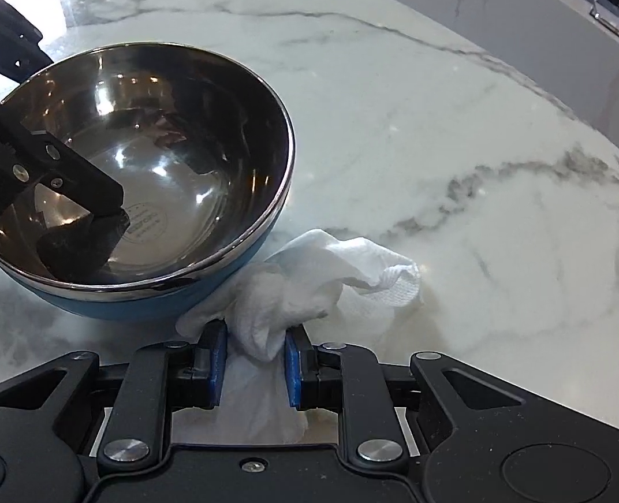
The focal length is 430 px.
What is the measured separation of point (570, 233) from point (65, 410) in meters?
0.307

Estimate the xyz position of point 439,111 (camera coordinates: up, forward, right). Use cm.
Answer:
(10.3, 30.6, 10.0)

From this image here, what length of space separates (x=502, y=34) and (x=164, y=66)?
1.296 m

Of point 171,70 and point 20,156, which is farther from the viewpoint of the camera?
point 171,70

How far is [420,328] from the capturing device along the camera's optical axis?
0.208 meters

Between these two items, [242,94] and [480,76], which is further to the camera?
[480,76]

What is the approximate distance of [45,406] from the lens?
0.198 feet

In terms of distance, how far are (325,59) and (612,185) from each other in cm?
27.4

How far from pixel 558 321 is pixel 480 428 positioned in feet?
0.661

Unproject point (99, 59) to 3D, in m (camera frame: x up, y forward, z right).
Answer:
(0.082, 0.156, -0.088)

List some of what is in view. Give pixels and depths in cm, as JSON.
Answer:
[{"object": "crumpled white paper towel", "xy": [314, 273], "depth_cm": 13.9}, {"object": "bowl", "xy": [188, 147], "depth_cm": 18.1}]

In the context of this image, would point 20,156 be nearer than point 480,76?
Yes

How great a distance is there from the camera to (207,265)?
114 mm

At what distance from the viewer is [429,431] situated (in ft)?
0.251

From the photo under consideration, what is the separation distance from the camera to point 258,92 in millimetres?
157

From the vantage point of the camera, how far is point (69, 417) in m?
0.063

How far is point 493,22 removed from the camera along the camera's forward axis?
3.636 ft

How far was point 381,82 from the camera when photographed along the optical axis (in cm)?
31.1
